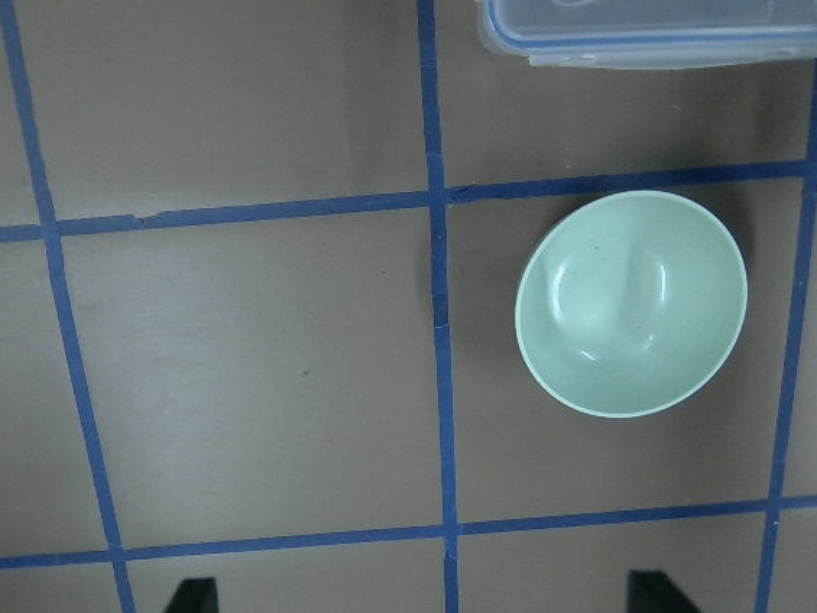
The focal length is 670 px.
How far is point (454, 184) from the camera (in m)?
0.421
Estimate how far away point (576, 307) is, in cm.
44.2
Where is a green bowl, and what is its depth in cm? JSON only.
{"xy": [634, 289], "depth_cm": 43.8}
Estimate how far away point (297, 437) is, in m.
0.470
